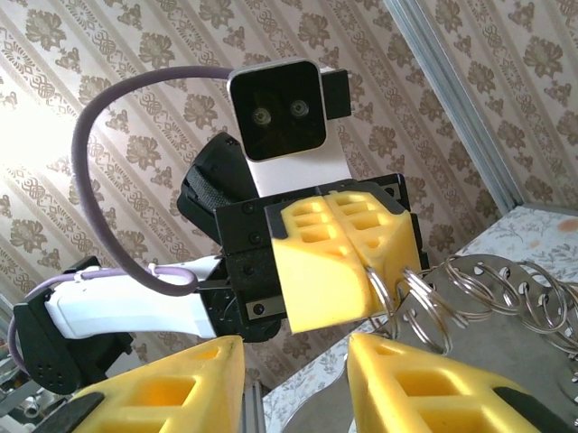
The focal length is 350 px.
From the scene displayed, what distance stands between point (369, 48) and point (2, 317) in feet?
2.969

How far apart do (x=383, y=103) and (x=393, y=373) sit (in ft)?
2.511

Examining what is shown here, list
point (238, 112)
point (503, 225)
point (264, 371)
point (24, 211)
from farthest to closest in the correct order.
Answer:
point (264, 371), point (503, 225), point (24, 211), point (238, 112)

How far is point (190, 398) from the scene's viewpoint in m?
0.062

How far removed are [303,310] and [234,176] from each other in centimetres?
14.7

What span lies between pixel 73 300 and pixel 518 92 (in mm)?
752

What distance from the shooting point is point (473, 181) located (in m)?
0.822

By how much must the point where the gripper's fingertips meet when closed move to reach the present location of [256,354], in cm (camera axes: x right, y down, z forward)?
(-8.3, 28.6, 72.0)

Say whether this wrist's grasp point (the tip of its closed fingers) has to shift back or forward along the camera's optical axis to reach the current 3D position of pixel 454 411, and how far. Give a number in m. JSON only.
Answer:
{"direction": "back", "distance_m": 0.035}

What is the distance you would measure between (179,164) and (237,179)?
0.517 m

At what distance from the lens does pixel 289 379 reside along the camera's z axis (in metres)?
0.761

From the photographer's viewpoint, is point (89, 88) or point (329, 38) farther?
point (329, 38)

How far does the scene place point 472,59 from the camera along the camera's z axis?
2.212 ft

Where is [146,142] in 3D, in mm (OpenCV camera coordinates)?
(-289, -148, 701)

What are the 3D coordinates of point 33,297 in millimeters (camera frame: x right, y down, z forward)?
(-256, 81, 346)

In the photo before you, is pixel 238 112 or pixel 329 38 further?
pixel 329 38

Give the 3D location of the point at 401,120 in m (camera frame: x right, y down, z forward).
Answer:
(0.241, -0.210, 0.772)

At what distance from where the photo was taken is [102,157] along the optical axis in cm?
69.3

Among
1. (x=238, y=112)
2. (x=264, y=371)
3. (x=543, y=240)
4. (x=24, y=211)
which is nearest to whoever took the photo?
(x=238, y=112)

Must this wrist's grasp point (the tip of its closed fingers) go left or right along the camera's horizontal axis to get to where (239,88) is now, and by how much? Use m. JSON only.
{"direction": "left", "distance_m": 0.024}

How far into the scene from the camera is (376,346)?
0.266 feet

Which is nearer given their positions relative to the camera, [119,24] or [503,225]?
[119,24]

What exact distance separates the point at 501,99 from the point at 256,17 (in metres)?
0.505

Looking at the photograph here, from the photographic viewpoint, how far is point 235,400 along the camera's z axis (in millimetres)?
82

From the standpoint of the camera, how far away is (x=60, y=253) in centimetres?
71.1

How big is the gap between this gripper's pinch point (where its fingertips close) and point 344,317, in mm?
20

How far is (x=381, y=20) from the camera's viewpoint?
28.72 inches
